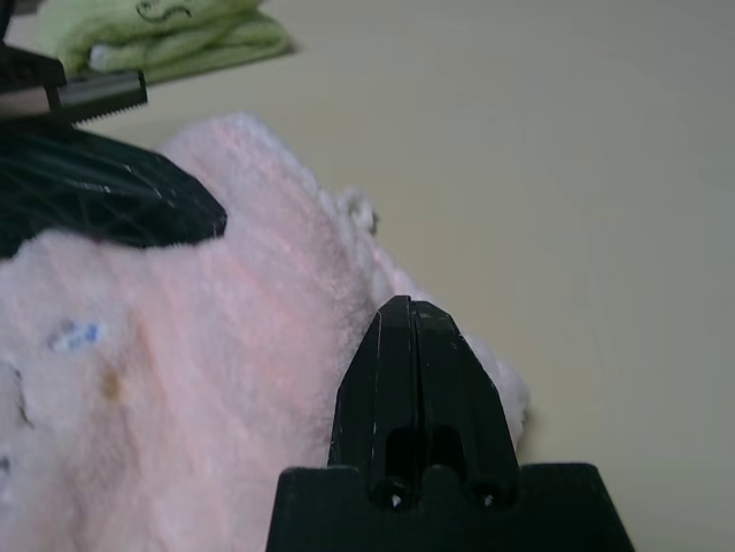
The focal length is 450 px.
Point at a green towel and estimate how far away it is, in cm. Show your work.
Position in the image: (173, 35)
Endpoints: (37, 42), (293, 42)
Span in the image = 293 − 37 = 256 px
True span ≈ 18.8 cm
Distance from the camera = focal length × true span ÷ span in the image = 450 × 18.8 ÷ 256 = 33.0 cm
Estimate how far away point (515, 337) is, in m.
0.162
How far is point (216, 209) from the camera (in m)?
0.147
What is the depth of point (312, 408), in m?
0.102
